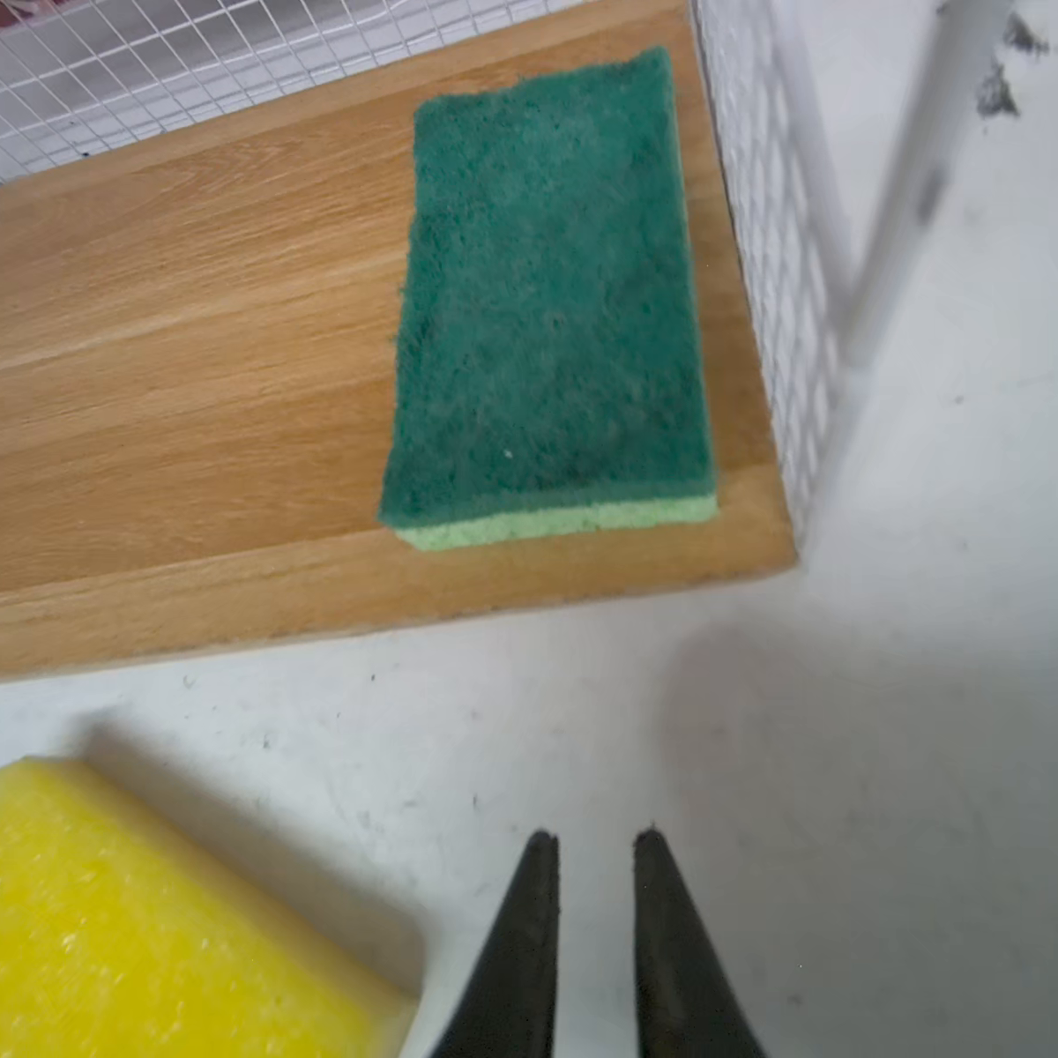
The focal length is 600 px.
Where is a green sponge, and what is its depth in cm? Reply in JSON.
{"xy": [553, 413], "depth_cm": 12.3}
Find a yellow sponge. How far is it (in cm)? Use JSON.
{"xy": [77, 938], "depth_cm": 12.4}
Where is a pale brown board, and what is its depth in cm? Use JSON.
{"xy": [112, 494], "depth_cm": 16.8}
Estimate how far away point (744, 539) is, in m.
0.13
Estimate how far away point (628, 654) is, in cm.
13.8
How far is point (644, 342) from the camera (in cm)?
12.4
